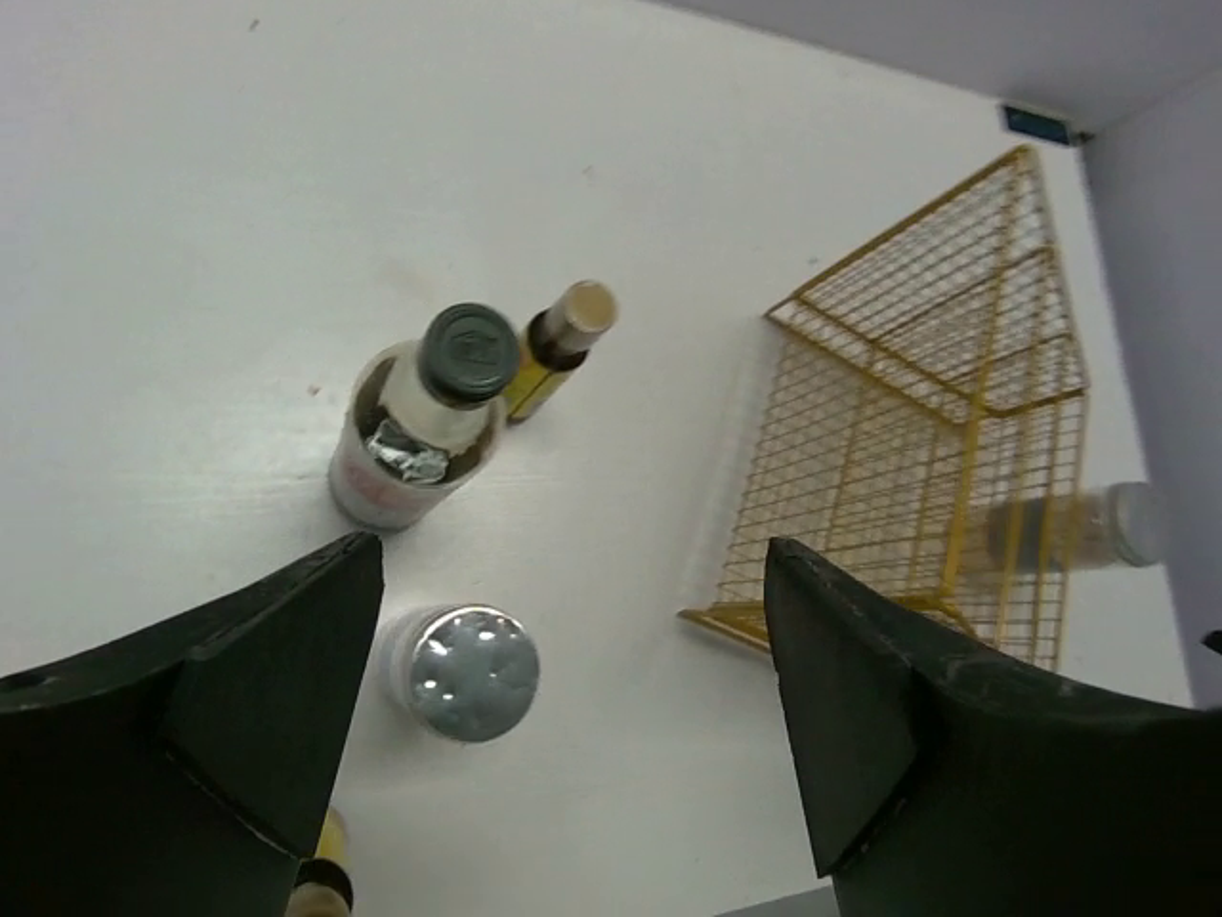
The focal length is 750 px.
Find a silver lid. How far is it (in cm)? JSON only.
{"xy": [468, 673], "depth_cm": 31.5}
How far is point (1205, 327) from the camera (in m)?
0.752
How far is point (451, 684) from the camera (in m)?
0.312
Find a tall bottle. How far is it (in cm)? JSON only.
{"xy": [417, 417], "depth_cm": 28.2}
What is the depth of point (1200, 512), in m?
0.756
